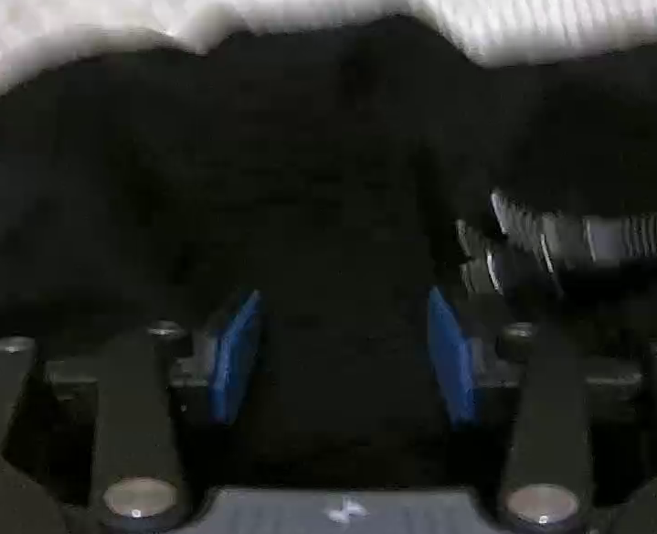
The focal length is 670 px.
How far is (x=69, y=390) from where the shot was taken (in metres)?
0.086

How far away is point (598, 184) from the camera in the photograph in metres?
0.134

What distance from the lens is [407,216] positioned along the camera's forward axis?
0.142 m

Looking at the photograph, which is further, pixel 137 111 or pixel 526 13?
pixel 526 13

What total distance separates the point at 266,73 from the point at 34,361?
9.6 centimetres

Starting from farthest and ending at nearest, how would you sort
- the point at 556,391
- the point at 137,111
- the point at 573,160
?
the point at 137,111
the point at 573,160
the point at 556,391

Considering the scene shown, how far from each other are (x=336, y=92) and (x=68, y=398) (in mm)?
95

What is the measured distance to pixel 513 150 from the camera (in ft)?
0.463

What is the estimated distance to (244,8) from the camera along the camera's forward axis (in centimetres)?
31.8

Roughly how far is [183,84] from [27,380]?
10.0 centimetres

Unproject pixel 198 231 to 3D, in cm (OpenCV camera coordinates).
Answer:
(-2.8, -0.7, 14.7)

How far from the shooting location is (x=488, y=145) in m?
0.143

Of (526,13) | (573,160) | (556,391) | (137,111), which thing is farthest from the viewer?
(526,13)

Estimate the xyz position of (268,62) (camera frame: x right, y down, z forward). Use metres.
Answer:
(-0.015, -0.049, 0.159)

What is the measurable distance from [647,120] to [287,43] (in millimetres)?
88

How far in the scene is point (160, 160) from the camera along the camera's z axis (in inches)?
6.05

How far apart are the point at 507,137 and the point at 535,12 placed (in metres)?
0.151

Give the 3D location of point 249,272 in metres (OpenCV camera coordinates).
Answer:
(-0.016, 0.001, 0.142)

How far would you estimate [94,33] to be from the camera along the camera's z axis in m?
0.334

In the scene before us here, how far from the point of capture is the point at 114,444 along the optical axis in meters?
0.069

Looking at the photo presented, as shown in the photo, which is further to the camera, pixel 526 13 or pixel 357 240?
pixel 526 13

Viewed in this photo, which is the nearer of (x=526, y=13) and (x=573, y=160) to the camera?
(x=573, y=160)
